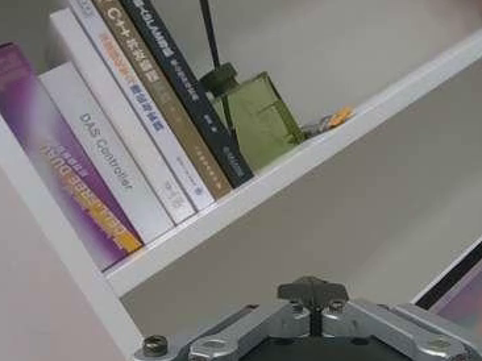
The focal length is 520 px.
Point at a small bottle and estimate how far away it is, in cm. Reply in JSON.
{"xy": [269, 132], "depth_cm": 57.0}
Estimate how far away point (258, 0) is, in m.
0.73
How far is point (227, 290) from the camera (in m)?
0.65
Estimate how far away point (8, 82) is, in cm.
42.3
